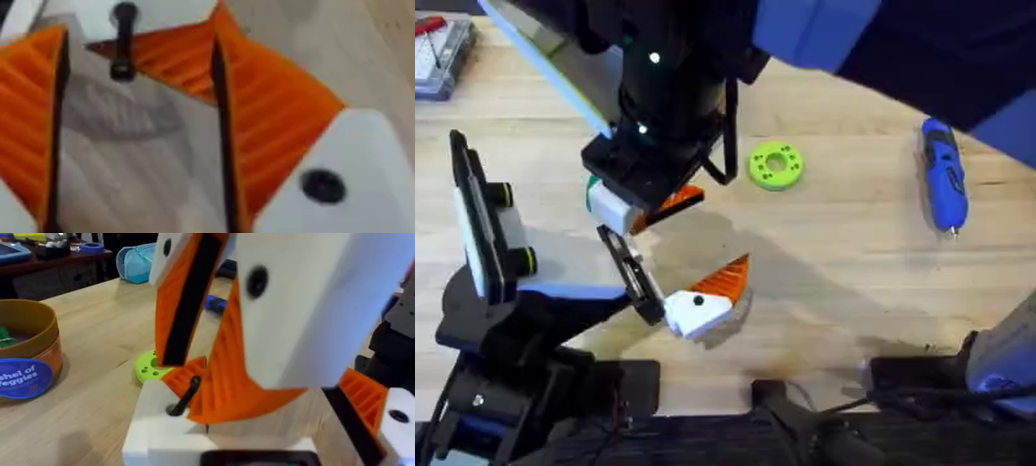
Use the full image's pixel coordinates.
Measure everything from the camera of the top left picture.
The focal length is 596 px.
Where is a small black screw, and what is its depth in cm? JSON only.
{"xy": [124, 39], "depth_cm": 19.6}
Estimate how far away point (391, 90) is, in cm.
38.9
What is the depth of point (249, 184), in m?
0.123
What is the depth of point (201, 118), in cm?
41.2
